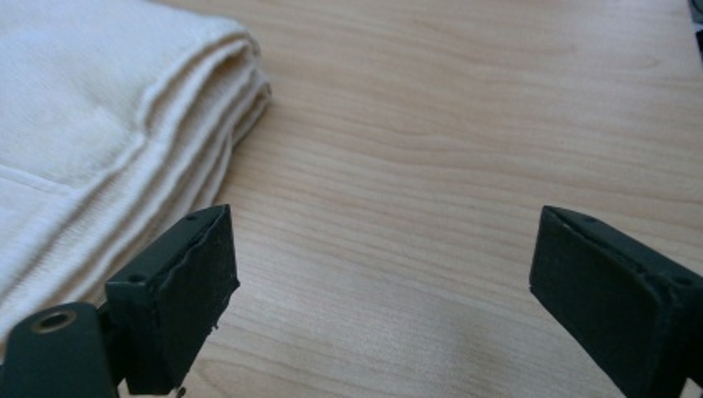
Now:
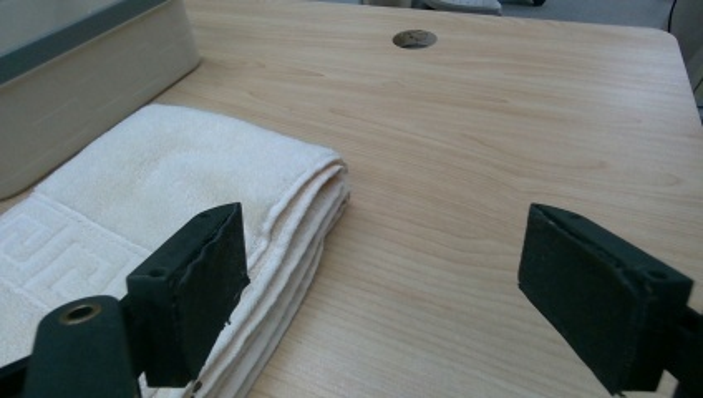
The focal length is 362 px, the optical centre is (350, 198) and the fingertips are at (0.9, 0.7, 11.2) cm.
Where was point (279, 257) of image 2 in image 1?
[160, 156]
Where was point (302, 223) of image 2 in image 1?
[193, 112]
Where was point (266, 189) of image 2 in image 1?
[138, 67]
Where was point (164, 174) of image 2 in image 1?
[2, 56]
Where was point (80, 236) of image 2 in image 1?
out of view
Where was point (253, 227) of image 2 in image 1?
[123, 118]
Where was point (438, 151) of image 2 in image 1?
[383, 39]
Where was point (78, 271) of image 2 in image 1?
out of view
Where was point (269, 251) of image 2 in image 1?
[148, 148]
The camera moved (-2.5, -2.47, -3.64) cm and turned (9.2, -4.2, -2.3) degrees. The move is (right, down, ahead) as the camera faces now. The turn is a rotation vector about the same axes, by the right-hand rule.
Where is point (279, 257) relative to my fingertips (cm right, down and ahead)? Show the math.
Match in image 1: (160, 156)
Lens distortion: small
Corrected for the turn = (160, 156) rotated by (-9.2, 4.2, 2.3) degrees = (194, 208)
Shift in x = 194 - 279 = -85 px
Pixels from centre = 194 - 350 = -156 px
Depth = (focal length * move right - pixels from centre * move ahead) / shift = (362 * (-2.5) - (-156) * (-3.64)) / (-85) = (-905 - 567.84) / (-85) = -1472.84 / (-85) = 17.3 cm
Right of the camera = (x - centre x) * depth / focal length = (279 - 350) * 17.3 / 362 = -3.4 cm
Down from the camera = (y - centre y) * depth / focal length = (257 - 198) * 17.3 / 362 = 2.8 cm
Offset = (right, down, depth) - fingertips = (-3.4, 2.8, 17.3) - (0.9, 0.7, 11.2) = (-4.3, 2.1, 6.1) cm
If I closed now, would that point be between the fingertips? no
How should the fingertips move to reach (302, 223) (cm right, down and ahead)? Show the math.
Match in image 1: (193, 112)
Lens distortion: small
Corrected for the turn = (193, 112) rotated by (-9.2, 4.2, 2.3) degrees = (229, 168)
Shift in x = 229 - 302 = -73 px
Pixels from centre = 229 - 350 = -121 px
Depth = (focal length * move right - pixels from centre * move ahead) / shift = (362 * (-2.5) - (-121) * (-3.64)) / (-73) = (-905 - 440.44) / (-73) = -1345.44 / (-73) = 18.4 cm
Right of the camera = (x - centre x) * depth / focal length = (302 - 350) * 18.4 / 362 = -2.4 cm
Down from the camera = (y - centre y) * depth / focal length = (223 - 198) * 18.4 / 362 = 1.3 cm
Offset = (right, down, depth) - fingertips = (-2.4, 1.3, 18.4) - (0.9, 0.7, 11.2) = (-3.3, 0.6, 7.2) cm
If I closed now, would that point be between the fingertips? no
